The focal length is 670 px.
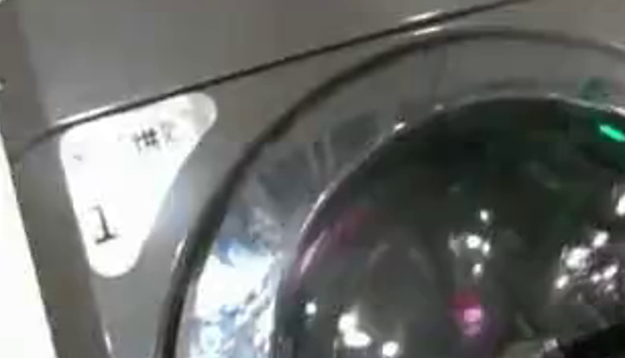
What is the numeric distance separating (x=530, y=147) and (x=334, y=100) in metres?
0.16

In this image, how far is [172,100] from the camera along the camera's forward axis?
56.3 cm

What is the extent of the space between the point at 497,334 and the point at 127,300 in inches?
10.80

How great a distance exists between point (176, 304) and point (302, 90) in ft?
0.64

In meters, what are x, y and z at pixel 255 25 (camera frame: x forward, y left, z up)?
(0.592, 0.044, 0.128)

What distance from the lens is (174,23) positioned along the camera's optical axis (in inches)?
23.27

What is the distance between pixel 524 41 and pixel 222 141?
0.26 m

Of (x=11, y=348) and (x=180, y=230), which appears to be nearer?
(x=180, y=230)

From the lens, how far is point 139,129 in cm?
55.6

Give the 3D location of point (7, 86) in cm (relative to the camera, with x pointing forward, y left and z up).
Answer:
(59.4, 23.6, 7.2)

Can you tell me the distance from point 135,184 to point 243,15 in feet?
0.56

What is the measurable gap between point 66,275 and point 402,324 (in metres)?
0.25

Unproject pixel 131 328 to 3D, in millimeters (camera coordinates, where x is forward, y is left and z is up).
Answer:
(510, 127, -109)

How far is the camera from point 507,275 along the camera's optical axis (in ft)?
1.67

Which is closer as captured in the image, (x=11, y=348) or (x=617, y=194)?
(x=617, y=194)

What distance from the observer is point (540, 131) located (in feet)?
1.73

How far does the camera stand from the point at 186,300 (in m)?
0.51

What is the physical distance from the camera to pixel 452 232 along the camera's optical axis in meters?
0.52

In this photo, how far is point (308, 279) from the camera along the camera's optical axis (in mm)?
504

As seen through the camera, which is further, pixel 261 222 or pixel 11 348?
pixel 11 348

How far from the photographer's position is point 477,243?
0.52 metres
